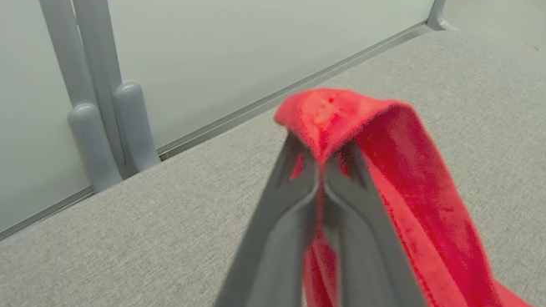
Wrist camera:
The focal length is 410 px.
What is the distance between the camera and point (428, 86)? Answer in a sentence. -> Measured from the camera, point (428, 86) is 45.1 cm away.
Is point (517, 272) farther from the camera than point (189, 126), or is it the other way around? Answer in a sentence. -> Comparing point (189, 126) and point (517, 272), the more distant object is point (189, 126).
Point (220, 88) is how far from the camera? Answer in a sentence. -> The camera sees point (220, 88) at a depth of 73.1 cm.
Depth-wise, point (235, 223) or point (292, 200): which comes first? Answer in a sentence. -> Of point (235, 223) and point (292, 200), the one in front from the camera's view is point (292, 200).
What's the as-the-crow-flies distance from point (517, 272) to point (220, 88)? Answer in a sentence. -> In the real scene, point (517, 272) and point (220, 88) are separated by 55.3 cm, point to point.
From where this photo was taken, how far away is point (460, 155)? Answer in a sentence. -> The camera is separated from point (460, 155) by 37.0 cm.
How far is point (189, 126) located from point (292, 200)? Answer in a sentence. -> Between point (189, 126) and point (292, 200), the distance is 68.2 cm.
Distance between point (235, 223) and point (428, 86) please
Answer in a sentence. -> The distance of point (235, 223) from point (428, 86) is about 28.1 cm.
